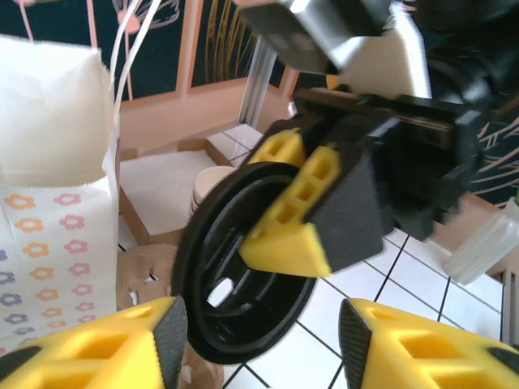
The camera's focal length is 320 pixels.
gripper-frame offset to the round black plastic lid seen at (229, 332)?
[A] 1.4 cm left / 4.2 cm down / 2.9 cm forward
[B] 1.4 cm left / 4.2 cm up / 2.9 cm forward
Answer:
A
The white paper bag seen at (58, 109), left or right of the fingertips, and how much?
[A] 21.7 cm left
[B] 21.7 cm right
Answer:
A
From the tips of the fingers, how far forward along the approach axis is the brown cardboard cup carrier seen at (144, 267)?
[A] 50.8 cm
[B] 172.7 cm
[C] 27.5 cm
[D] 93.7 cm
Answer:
C
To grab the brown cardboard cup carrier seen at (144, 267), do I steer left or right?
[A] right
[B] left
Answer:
B
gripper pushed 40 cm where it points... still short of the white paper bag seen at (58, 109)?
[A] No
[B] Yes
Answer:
A
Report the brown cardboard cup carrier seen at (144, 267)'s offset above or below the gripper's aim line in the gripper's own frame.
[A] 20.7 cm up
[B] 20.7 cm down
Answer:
B
